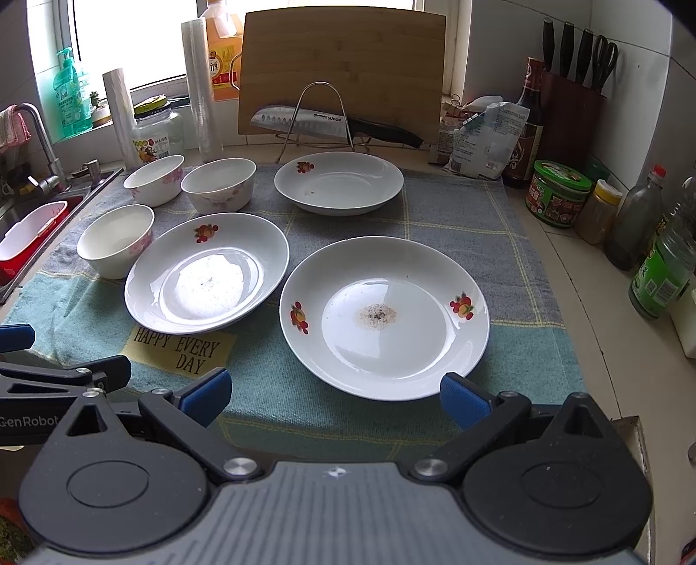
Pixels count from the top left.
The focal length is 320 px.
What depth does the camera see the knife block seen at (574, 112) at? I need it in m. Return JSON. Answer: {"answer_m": 0.379}
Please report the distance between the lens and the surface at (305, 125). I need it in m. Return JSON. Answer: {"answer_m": 0.495}
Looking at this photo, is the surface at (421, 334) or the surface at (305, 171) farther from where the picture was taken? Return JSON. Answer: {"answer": "surface at (305, 171)"}
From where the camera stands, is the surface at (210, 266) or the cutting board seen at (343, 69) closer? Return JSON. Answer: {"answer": "surface at (210, 266)"}
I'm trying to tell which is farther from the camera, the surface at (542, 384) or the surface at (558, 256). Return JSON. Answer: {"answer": "surface at (558, 256)"}
